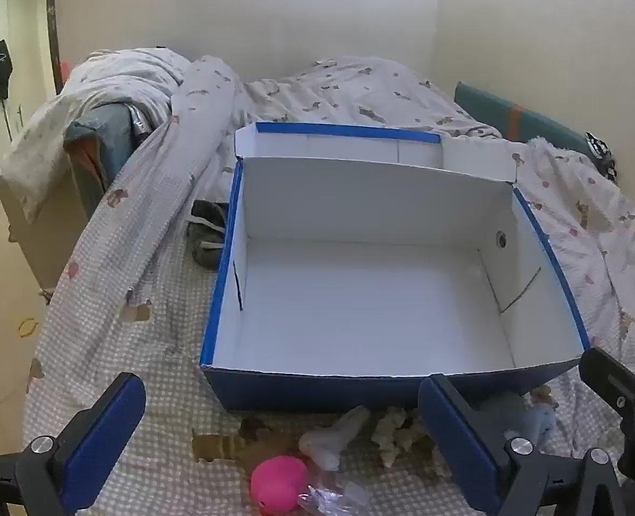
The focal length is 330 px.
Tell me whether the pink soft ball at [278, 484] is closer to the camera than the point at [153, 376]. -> Yes.
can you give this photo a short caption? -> open box and small toys on a rumpled bed
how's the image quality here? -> it's a bit soft and grainy, but the main things are still easy to make out.
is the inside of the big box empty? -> yes, there's nothing lying inside it.
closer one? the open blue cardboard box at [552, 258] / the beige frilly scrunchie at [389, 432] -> The beige frilly scrunchie.
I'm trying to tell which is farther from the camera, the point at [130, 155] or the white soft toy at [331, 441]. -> The point at [130, 155].
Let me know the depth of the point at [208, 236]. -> Roughly 0.443 m.
